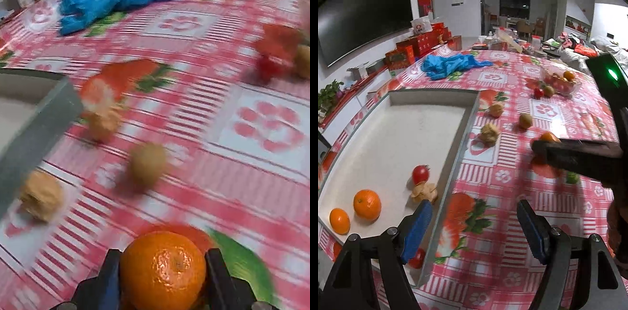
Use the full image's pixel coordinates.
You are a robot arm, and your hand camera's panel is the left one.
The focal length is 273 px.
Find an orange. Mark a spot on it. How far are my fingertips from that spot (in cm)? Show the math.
Where the fingertips would meet: pixel (164, 264), depth ≈ 12.9 cm
Orange: pixel (163, 274), depth ≈ 10.0 cm
Ahead = object depth − fingertip depth = 10.0 − 12.9 = -2.9 cm
Right of the fingertips ≈ -0.1 cm
Down from the fingertips ≈ -0.4 cm
Straight-line distance = √(ahead² + right² + down²) = √((-2.9)² + (-0.1)² + (-0.4)²) = 2.9 cm
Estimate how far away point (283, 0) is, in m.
0.267
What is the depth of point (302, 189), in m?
0.138
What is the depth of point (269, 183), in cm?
14.4
